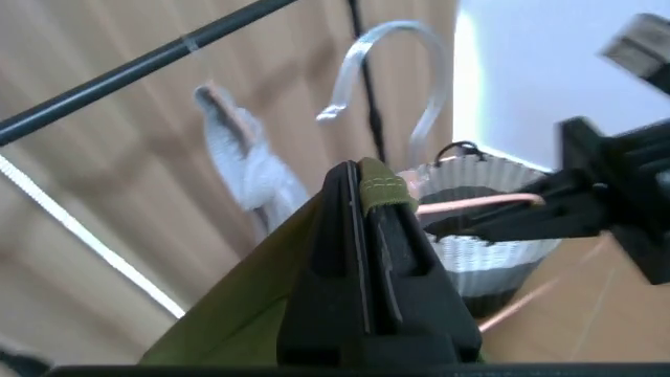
**Which of these two is further from the camera: the spot at (351,285), the spot at (335,126)?**
spot at (335,126)

**Which of these two is further from the camera: the spot at (593,269), the spot at (148,187)?**
spot at (593,269)

**Which of these two is further from the camera: the spot at (125,140), the spot at (431,66)?**
spot at (431,66)

